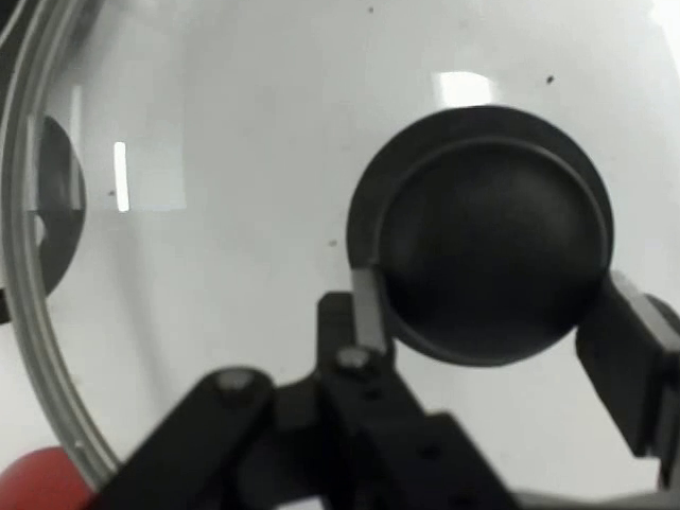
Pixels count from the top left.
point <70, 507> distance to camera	34.3 cm
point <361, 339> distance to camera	13.7 cm
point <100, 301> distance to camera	22.0 cm
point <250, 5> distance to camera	21.2 cm
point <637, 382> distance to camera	14.1 cm
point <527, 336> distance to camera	16.2 cm
